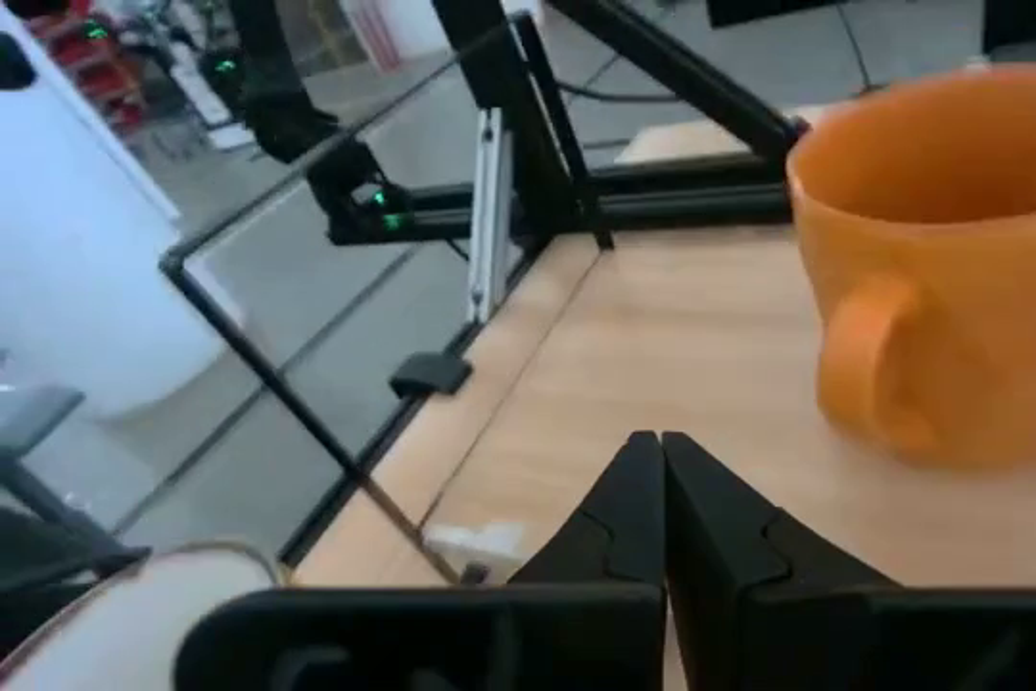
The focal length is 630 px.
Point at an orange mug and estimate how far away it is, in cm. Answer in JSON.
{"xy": [983, 179], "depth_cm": 18.4}
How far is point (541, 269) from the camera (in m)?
0.456
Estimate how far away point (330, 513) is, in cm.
34.0
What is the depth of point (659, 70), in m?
0.372
